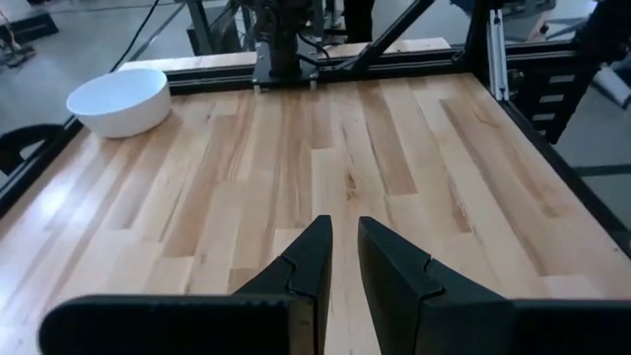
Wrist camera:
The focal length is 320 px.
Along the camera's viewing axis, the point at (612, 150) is 184.1 cm out.
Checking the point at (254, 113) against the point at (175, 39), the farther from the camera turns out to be the point at (175, 39).
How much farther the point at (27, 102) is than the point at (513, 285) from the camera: 210.2 cm.
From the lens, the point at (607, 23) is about 60.5 cm away.
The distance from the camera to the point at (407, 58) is 66.3 cm.
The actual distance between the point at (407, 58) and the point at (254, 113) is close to 34.1 cm.
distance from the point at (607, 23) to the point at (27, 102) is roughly 331.9 cm
